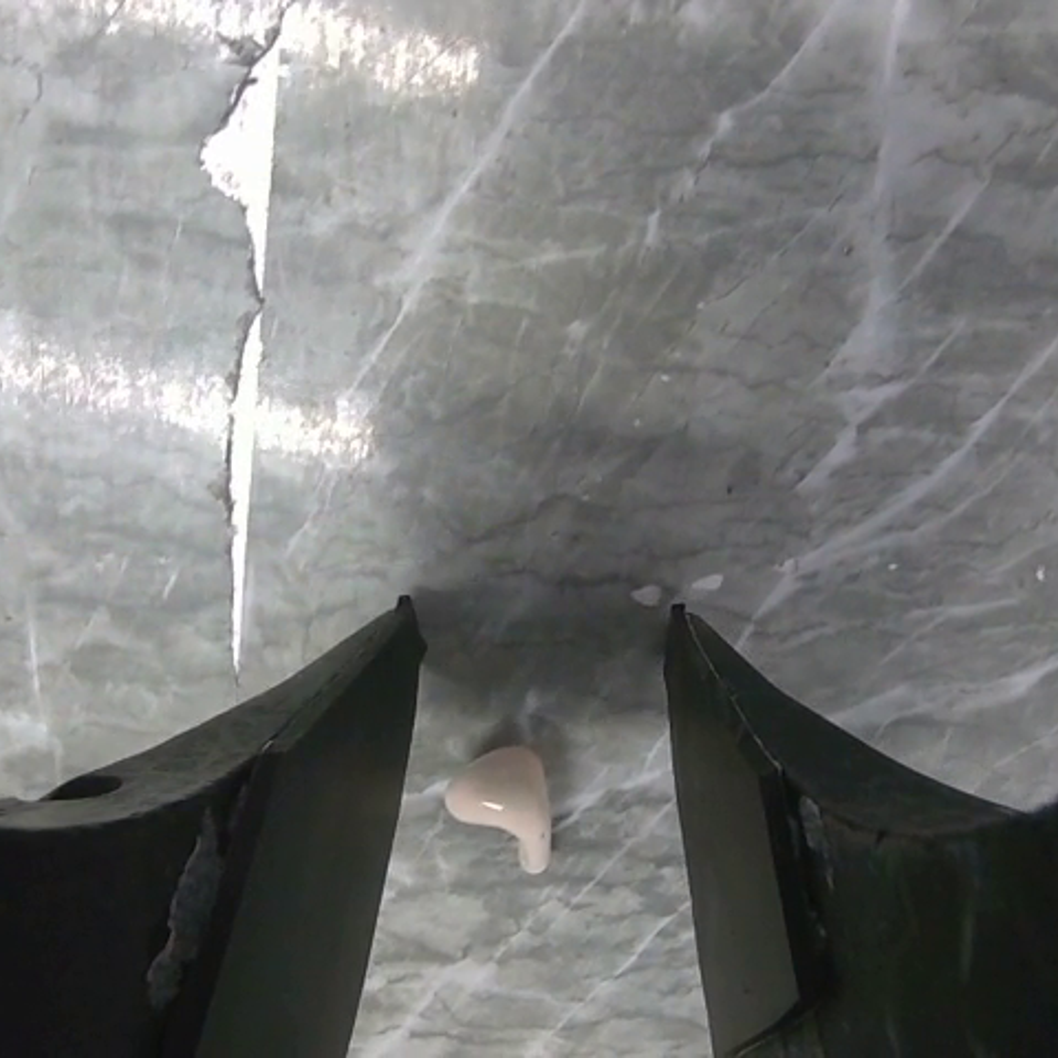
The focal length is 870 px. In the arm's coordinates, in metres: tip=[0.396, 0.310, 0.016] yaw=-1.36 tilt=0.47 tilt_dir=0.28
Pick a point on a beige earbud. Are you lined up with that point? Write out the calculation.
Beige earbud: pixel (499, 792)
Going straight down, the gripper lands at: (537, 626)
Error right in the image ≈ -0.007 m
Error up in the image ≈ -0.030 m
Image right, in the arm's axes = (cos(yaw), sin(yaw)) = (cos(-1.36), sin(-1.36)) = (0.209, -0.978)
Image up, in the arm's axes = (-sin(yaw), cos(yaw)) = (0.978, 0.209)
Move = error right × image right + error up × image up = -0.007 × (0.209, -0.978) + (-0.030) × (0.978, 0.209) = (-0.031, 0.001) m
Goal = tip + move = (0.396, 0.310) + (-0.031, 0.001) = (0.365, 0.311) m
Distance to move = √((-0.031)² + 0.001²) = 0.031 m
Lined up (within 0.02 m)? 0.031 ≥ 0.02, so no
